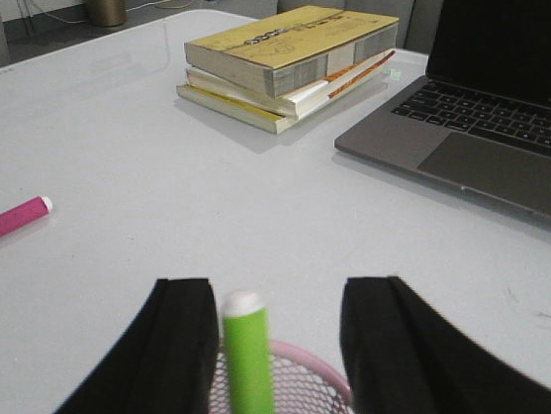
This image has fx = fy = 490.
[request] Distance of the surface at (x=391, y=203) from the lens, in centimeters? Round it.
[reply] 40 centimeters
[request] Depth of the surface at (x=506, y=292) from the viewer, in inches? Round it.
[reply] 13 inches
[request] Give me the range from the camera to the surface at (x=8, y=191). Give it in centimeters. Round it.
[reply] 42 centimeters
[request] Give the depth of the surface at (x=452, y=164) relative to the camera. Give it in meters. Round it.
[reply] 0.43 meters
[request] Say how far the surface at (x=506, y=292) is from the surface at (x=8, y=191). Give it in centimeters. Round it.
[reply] 40 centimeters
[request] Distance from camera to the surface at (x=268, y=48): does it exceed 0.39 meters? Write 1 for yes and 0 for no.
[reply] 1
